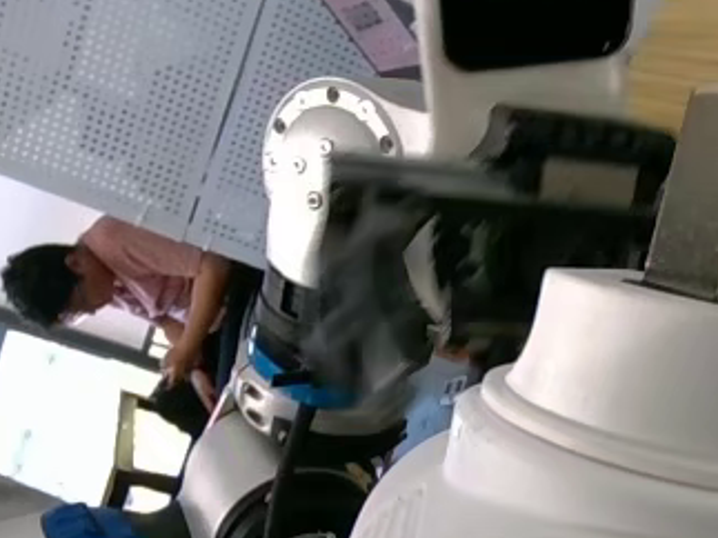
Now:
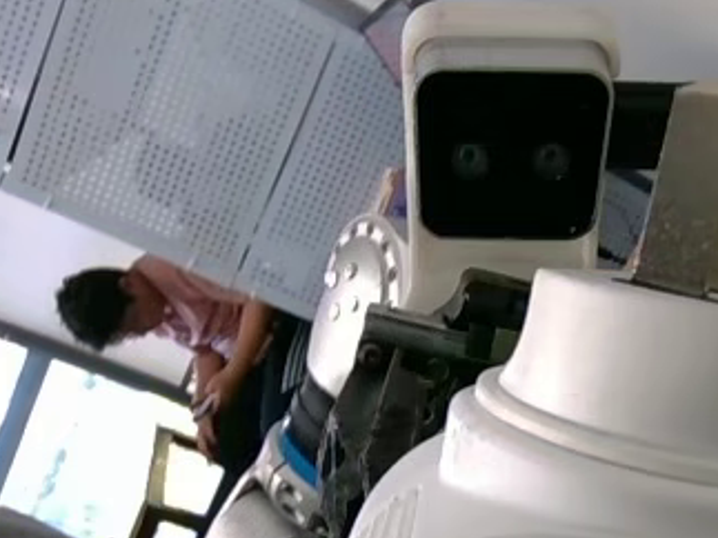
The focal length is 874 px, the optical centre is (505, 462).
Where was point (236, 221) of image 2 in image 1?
[183, 172]
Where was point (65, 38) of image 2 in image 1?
out of view
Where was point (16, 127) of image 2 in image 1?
out of view
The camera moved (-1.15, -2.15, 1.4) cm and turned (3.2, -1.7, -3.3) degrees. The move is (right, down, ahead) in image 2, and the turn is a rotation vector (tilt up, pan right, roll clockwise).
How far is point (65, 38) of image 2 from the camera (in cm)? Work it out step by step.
Match in image 1: out of view, so can't triangulate
Estimated depth ≈ 119.5 cm
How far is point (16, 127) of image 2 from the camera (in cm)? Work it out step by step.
Match in image 1: out of view, so can't triangulate
Estimated depth ≈ 123.2 cm
